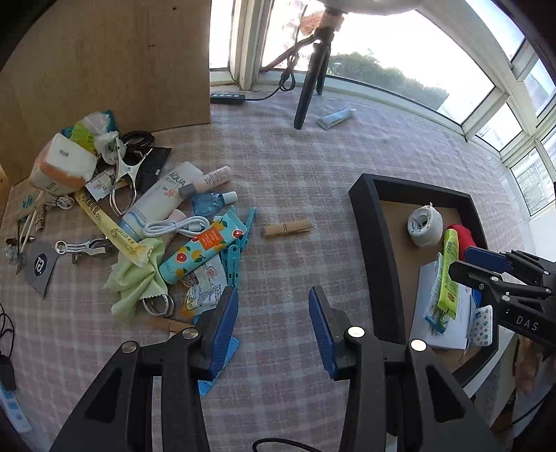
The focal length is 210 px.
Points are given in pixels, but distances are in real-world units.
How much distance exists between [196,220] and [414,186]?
31.5cm

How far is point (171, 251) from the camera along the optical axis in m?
0.226

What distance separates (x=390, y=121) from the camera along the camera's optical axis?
1.366 ft

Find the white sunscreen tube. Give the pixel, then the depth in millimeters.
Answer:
(162, 198), 223 millimeters

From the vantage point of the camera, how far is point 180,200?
0.237 m

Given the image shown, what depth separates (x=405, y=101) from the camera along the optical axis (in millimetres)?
459

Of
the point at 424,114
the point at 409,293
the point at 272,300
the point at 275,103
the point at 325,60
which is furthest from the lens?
the point at 424,114

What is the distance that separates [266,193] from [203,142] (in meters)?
0.132

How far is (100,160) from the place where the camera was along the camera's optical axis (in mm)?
218

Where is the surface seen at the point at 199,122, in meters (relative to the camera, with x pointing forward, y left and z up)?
(0.301, 0.124, 0.187)

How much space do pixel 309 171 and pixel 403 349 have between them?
276 mm

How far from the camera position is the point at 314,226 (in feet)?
0.889

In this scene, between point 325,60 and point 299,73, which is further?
point 299,73

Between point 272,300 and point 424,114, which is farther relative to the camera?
point 424,114

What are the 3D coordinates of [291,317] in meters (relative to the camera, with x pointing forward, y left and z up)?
(0.224, -0.018, -0.091)

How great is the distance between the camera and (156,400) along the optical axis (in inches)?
6.34

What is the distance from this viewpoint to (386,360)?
63 mm

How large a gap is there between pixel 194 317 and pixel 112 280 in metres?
0.098
